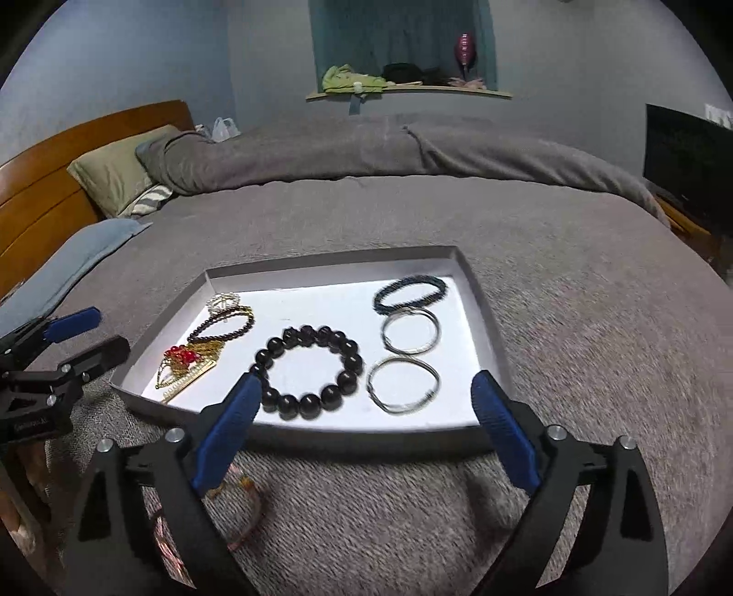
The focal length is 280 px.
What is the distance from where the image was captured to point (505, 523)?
0.094 metres

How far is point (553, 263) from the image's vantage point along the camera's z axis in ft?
0.925

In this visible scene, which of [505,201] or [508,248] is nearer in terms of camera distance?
[508,248]

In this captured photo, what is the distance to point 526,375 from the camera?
16.7 cm

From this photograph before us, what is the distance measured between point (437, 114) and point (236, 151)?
86.8 centimetres

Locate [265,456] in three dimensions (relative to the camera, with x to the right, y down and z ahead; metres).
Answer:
(-0.058, 0.093, 0.144)

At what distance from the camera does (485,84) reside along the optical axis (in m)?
1.596

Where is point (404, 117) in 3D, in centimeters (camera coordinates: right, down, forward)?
(18.1, -79.6, 102.5)

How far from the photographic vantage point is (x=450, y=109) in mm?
1733

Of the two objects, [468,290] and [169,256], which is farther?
[169,256]

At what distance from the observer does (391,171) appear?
0.657 metres

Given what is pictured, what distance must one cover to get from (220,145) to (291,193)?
72.8 cm

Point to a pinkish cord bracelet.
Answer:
(246,514)

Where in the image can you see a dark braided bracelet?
(410, 293)

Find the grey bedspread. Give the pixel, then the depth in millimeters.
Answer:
[595, 344], 173 millimeters

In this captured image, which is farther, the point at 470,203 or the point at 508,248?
the point at 470,203

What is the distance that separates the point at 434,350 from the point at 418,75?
2359mm

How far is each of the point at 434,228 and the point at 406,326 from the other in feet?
0.701

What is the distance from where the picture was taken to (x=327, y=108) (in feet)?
6.051

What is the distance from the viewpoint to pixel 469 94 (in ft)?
5.328

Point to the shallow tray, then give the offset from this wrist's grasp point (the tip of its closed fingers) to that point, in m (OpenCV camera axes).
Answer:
(486, 322), offset (0.084, -0.022, 0.053)
